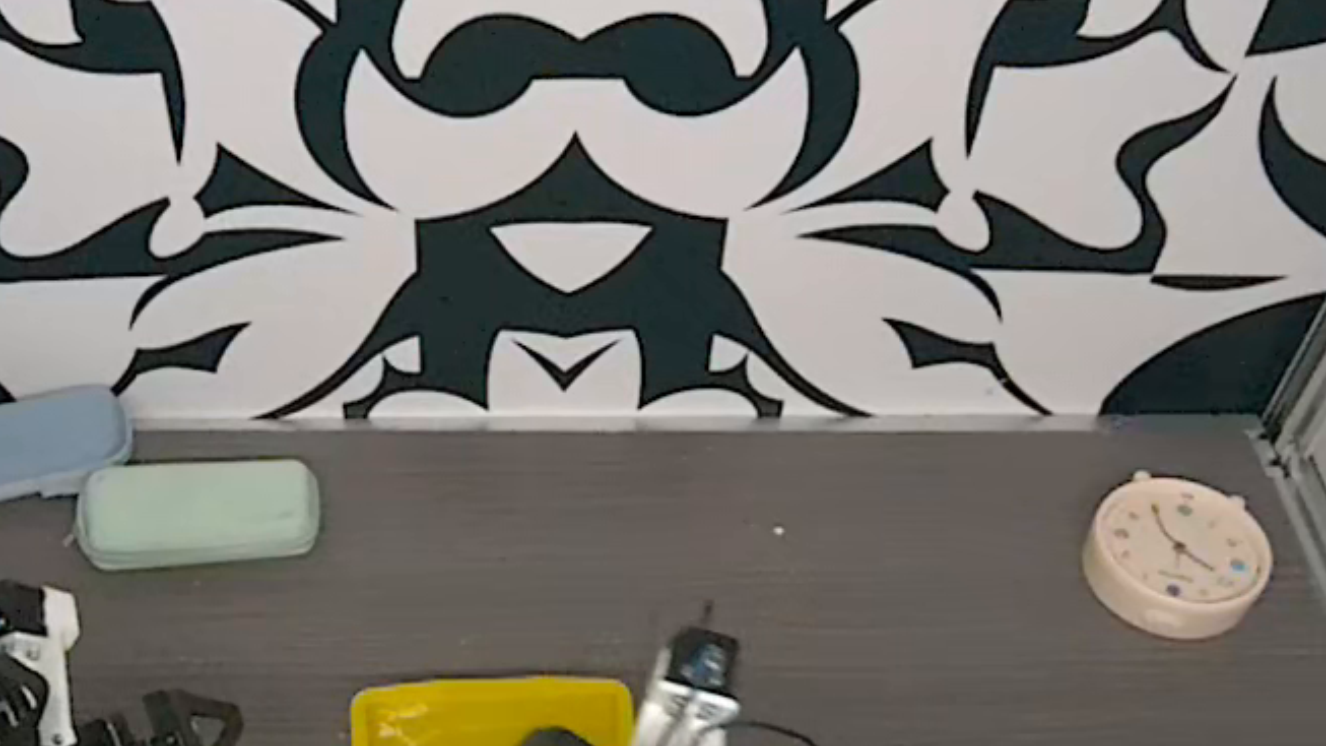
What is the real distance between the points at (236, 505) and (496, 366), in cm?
24.5
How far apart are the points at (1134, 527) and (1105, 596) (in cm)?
6.1
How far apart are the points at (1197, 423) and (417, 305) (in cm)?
65.0
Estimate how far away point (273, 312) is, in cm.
119.7
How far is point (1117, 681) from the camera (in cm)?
111.4
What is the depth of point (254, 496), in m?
1.14
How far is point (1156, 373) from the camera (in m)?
1.24
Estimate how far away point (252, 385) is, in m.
1.25
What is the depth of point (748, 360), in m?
1.24
